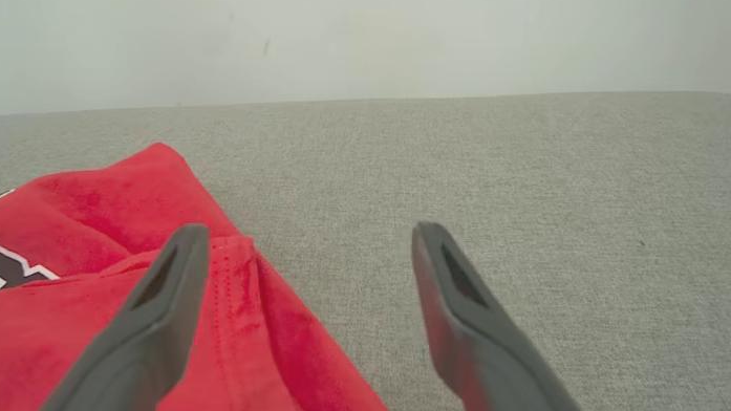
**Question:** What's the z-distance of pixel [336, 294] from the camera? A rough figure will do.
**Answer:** 0.22 metres.

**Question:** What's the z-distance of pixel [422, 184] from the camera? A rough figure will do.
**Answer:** 0.28 metres.

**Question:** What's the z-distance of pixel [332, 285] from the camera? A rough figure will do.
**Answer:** 0.22 metres.

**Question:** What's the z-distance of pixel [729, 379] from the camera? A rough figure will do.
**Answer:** 0.18 metres.

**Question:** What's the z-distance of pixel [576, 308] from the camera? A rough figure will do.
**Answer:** 0.21 metres.

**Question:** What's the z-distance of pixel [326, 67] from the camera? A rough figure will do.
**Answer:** 0.54 metres.

